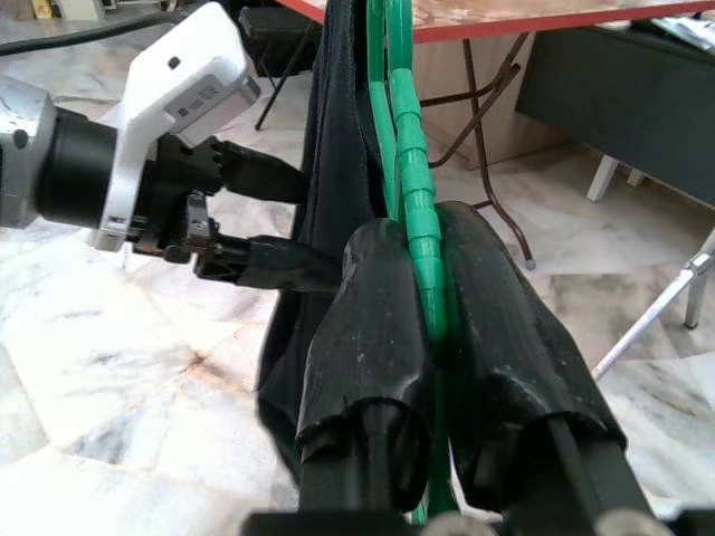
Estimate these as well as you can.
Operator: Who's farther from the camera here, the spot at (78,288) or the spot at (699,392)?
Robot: the spot at (78,288)
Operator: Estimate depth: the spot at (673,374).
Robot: 1014 mm
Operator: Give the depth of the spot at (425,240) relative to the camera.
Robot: 75 mm
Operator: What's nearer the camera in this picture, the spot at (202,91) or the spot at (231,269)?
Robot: the spot at (202,91)
